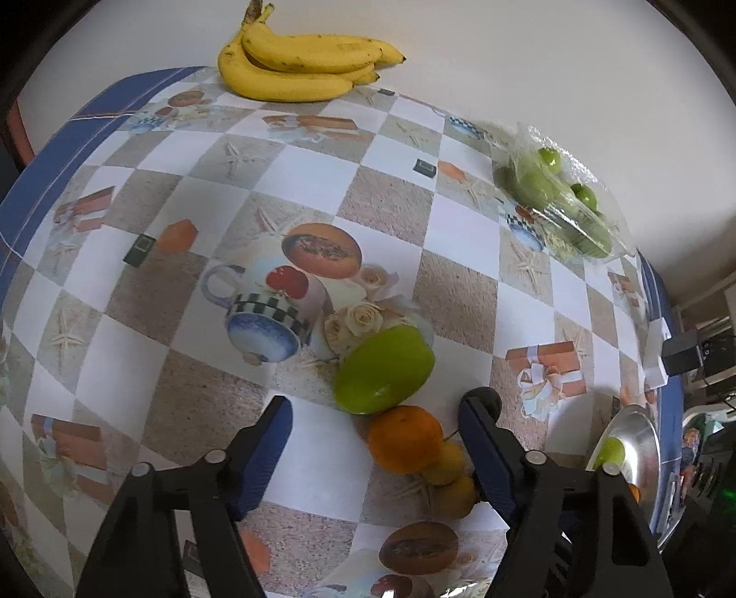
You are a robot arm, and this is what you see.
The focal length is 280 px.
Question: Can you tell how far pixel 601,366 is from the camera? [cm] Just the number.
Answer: 21.6

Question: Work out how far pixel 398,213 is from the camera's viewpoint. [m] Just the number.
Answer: 0.202

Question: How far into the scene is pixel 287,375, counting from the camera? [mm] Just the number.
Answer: 148

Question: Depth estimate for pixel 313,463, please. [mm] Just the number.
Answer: 136

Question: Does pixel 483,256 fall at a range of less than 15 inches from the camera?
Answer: Yes.

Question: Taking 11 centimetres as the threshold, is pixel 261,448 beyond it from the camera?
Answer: No.

